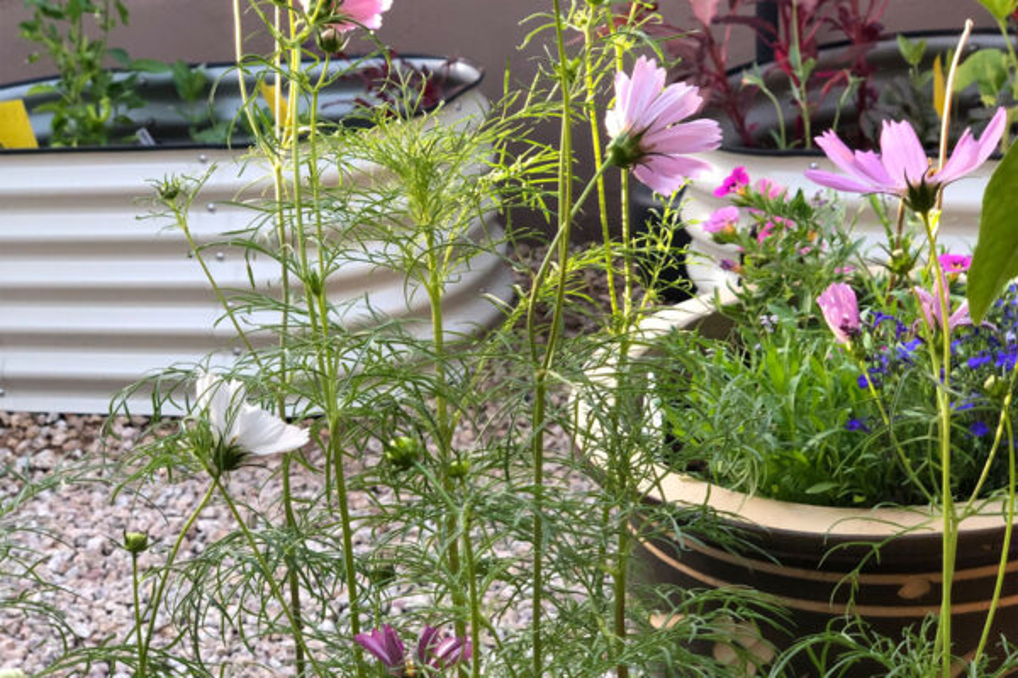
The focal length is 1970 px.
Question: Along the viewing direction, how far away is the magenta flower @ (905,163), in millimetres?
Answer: 818 millimetres

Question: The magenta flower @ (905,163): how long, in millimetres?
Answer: 79 millimetres

